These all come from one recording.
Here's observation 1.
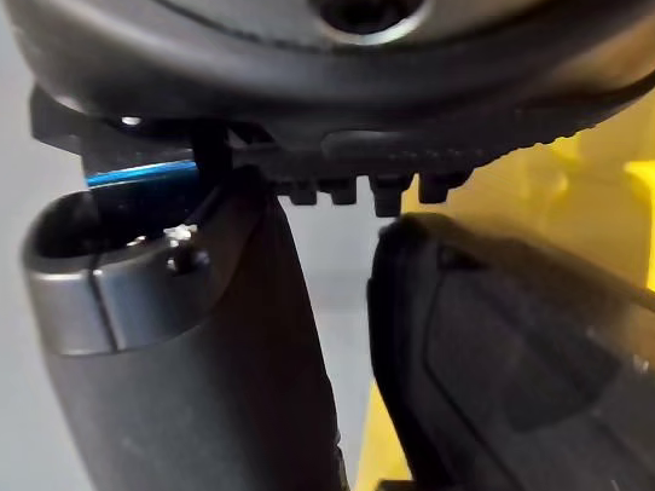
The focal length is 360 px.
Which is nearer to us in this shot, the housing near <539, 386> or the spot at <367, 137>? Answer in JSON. {"estimate": "spot at <367, 137>"}
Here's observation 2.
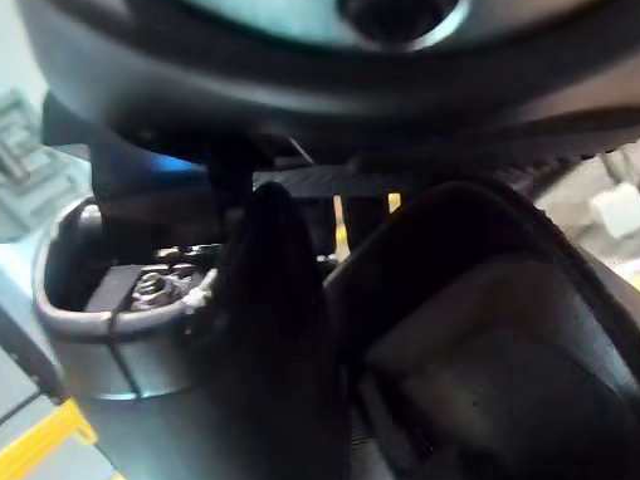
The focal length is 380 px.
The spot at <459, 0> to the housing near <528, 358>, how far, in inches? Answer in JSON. {"estimate_in": 2.7}
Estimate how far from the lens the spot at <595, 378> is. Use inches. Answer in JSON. {"estimate_in": 2.5}
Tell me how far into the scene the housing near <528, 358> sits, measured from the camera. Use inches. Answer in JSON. {"estimate_in": 3.0}
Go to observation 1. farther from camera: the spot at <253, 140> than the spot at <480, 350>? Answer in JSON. {"estimate": false}
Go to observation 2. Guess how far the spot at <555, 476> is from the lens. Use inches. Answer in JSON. {"estimate_in": 2.8}
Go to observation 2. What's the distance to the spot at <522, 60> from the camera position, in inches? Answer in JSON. {"estimate_in": 1.9}
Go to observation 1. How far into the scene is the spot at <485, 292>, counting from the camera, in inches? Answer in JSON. {"estimate_in": 4.4}
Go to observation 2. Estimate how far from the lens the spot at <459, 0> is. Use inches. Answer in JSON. {"estimate_in": 1.7}
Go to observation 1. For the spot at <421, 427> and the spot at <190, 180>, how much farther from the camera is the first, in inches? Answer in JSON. {"estimate_in": 3.7}
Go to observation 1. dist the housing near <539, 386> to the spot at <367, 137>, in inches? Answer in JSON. {"estimate_in": 3.2}
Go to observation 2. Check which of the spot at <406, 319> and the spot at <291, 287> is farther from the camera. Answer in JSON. {"estimate": "spot at <406, 319>"}
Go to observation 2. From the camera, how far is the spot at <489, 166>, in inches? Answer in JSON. {"estimate_in": 2.6}
